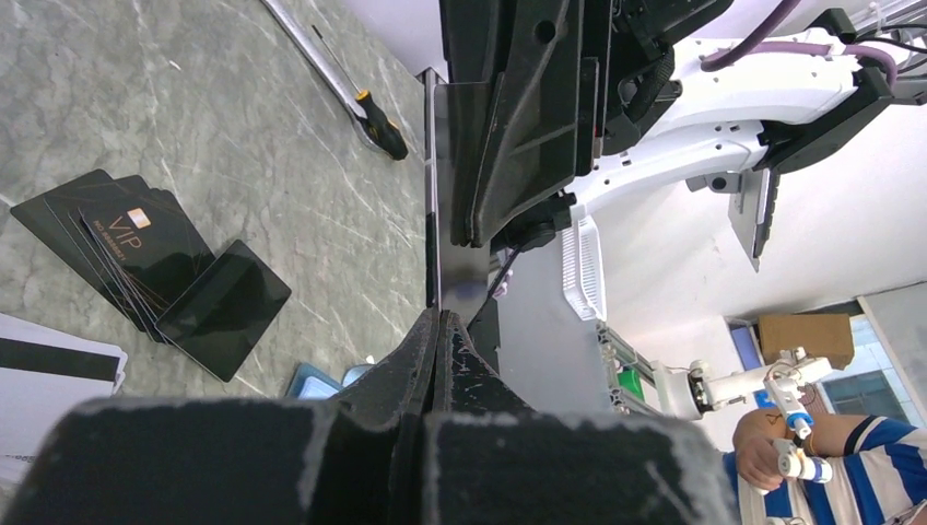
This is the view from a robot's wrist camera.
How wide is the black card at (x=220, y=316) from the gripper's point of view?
around 5.2 cm

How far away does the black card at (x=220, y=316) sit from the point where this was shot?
around 29.4 cm

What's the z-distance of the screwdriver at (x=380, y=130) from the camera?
around 50.0 cm

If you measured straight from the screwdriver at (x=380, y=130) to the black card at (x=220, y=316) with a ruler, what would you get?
around 27.8 cm

